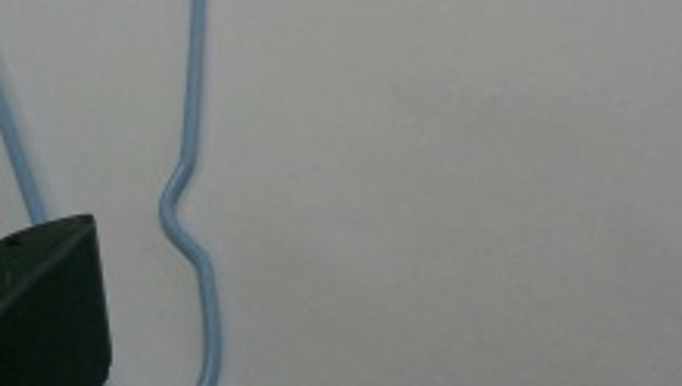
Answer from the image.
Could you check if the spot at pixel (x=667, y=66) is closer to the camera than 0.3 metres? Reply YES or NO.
YES
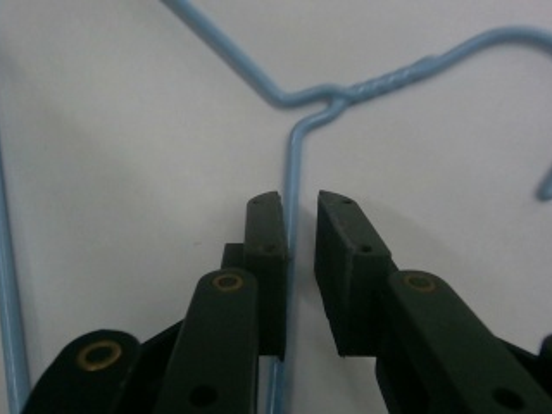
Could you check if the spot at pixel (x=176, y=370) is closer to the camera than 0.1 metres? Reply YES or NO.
YES
